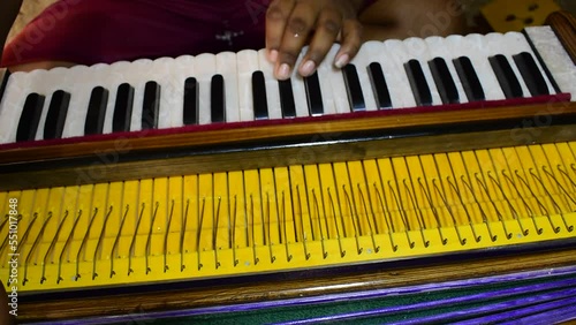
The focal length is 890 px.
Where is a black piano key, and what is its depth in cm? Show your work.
Location: (30, 118)
Endpoints: (23, 140), (37, 93)
Span in pixels = √((37 - 23)² + (140 - 93)²) = 49 px
Physical span ≈ 5.1 cm
Distance = focal length × physical span / span in pixels = 890 × 5.1 / 49 = 92.6 cm
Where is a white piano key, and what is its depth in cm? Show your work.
Location: (247, 82)
Endpoints: (244, 120), (247, 50)
Span in pixels = √((247 - 244)² + (120 - 50)²) = 70 px
Physical span ≈ 7.8 cm
Distance = focal length × physical span / span in pixels = 890 × 7.8 / 70 = 99.2 cm
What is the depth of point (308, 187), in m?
0.90
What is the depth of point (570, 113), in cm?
92.4
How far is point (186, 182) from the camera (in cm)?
90.3
